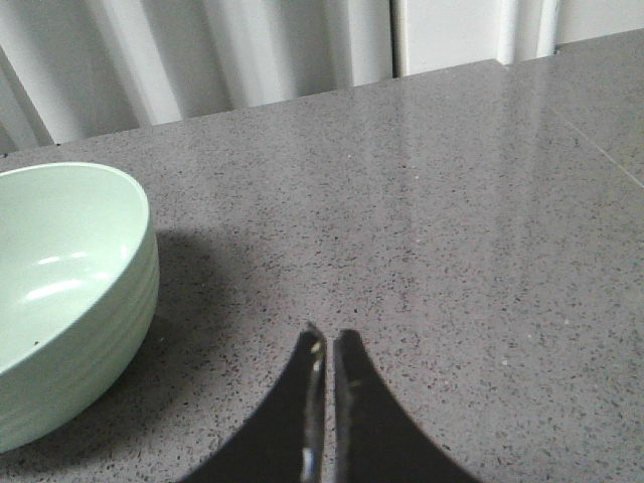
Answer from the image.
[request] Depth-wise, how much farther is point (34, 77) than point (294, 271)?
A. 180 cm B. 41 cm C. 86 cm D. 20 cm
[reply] D
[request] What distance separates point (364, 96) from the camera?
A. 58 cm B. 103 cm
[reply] A
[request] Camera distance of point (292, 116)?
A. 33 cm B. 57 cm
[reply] B
